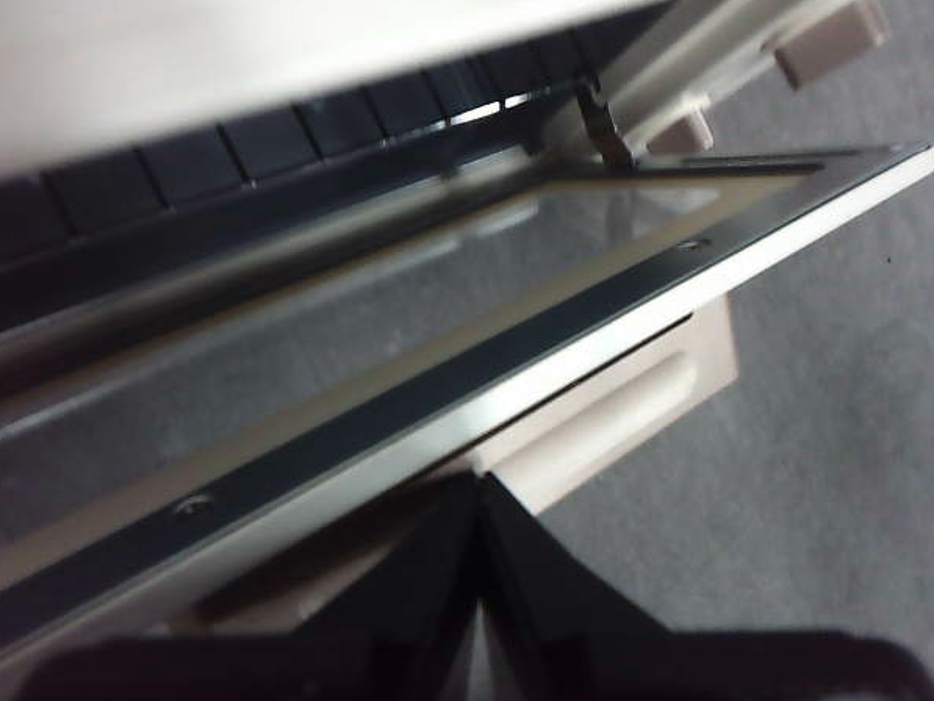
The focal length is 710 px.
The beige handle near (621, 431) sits 15.1 cm from the camera.
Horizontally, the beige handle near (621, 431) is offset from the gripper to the right.
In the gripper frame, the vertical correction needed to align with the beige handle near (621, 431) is 0.2 cm up.
